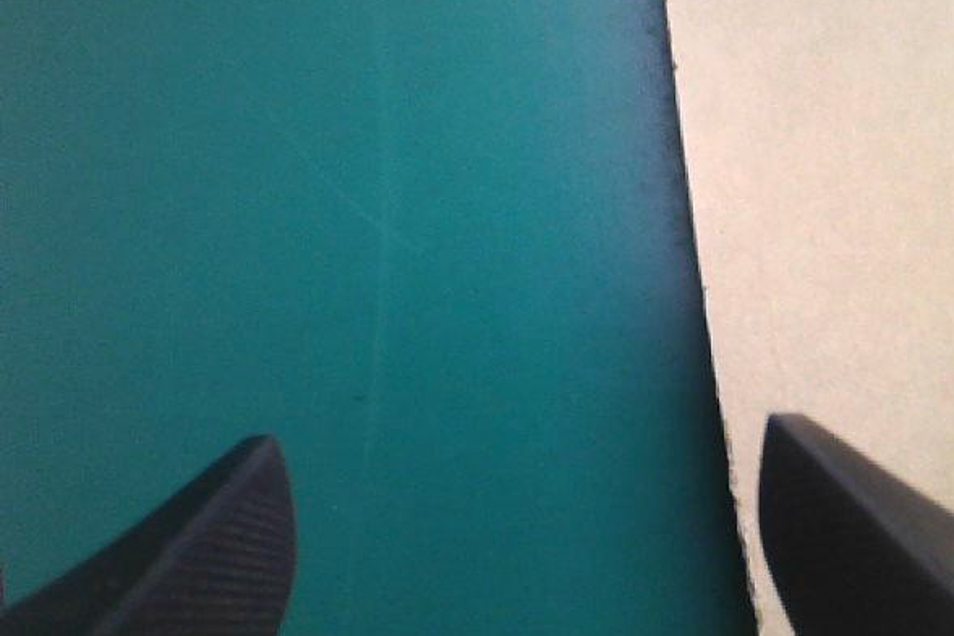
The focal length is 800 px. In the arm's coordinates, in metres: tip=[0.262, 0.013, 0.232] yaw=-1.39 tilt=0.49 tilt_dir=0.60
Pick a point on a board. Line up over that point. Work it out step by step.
Board: pixel (843, 250)
Where the gripper would land: (617, 398)
Error right in the picture ≈ 0.076 m
Error up in the picture ≈ 0.048 m
Picture right, in the arm's axes = (cos(yaw), sin(yaw)) = (cos(-1.39), sin(-1.39)) = (0.180, -0.984)
Picture up, in the arm's axes = (-sin(yaw), cos(yaw)) = (0.984, 0.180)
Move = error right × picture right + error up × picture up = 0.076 × (0.180, -0.984) + 0.048 × (0.984, 0.180) = (0.061, -0.066) m
Goal = tip + move = (0.262, 0.013) + (0.061, -0.066) = (0.323, -0.053) m
Length of the move = √(0.061² + (-0.066)²) = 0.090 m
Already lined up (within 0.02 m)? 0.090 ≥ 0.02, so no
